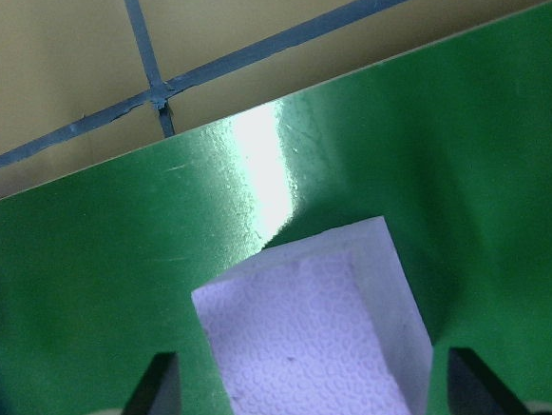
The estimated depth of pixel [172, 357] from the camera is 141 millimeters.
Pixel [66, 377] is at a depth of 267 millimeters.
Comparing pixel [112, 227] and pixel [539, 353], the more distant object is pixel [112, 227].
